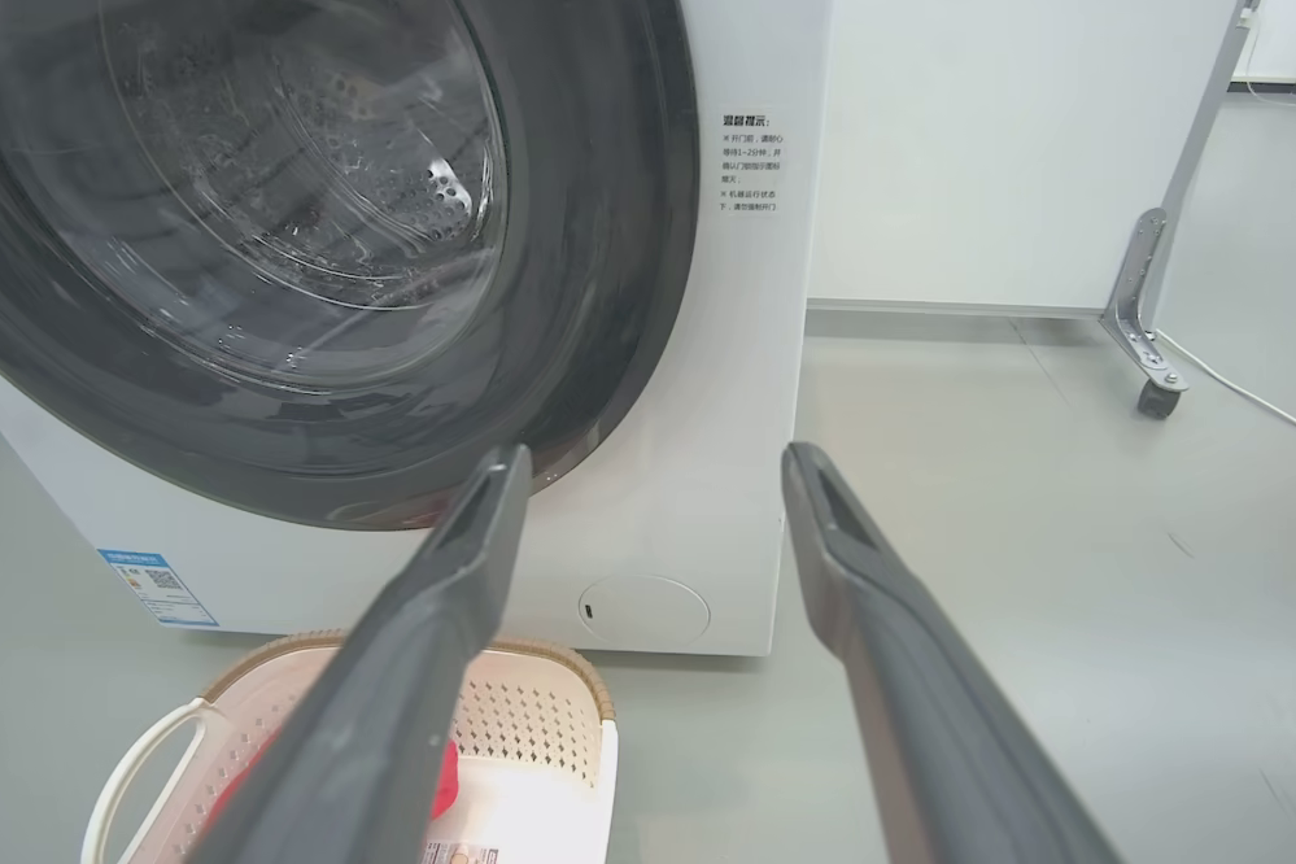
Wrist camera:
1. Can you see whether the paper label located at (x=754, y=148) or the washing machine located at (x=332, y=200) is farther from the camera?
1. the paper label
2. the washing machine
2. the washing machine
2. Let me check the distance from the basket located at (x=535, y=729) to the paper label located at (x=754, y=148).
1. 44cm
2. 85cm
1. 44cm
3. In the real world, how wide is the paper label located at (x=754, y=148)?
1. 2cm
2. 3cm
2. 3cm
